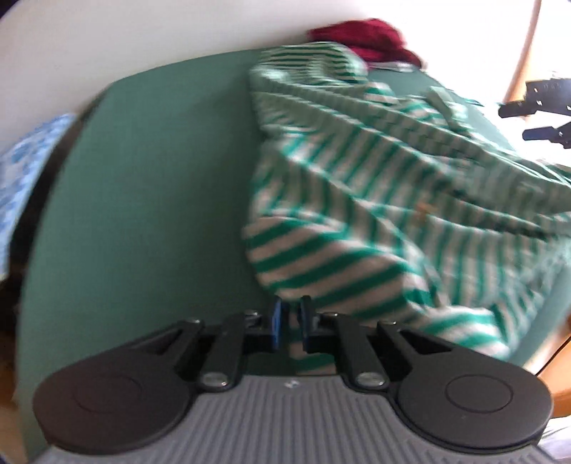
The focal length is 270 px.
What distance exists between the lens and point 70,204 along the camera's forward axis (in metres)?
0.222

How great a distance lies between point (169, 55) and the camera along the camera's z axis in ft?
1.537

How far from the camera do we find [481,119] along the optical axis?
0.400 metres

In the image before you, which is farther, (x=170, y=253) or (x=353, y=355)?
(x=170, y=253)

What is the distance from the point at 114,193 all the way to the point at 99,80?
48.3cm

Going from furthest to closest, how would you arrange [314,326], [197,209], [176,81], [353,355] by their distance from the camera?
[176,81] > [197,209] > [314,326] > [353,355]

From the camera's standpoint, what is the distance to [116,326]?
15.6 centimetres

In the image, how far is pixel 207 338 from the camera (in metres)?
0.088

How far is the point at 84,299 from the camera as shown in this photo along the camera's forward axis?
165mm

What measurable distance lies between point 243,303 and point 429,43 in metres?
0.975

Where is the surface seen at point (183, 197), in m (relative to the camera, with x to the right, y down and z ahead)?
(-0.097, -0.043, 0.229)

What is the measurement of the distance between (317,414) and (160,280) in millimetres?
166

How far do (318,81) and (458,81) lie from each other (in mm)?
875

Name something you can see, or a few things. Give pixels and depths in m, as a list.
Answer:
- dark green table cover [150,200]: 0.227 m

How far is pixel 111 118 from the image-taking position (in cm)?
33.4

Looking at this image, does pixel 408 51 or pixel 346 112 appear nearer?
pixel 346 112

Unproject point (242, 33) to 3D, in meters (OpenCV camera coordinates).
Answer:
(-0.114, -0.506, 0.488)

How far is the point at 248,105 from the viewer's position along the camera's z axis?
0.338 meters
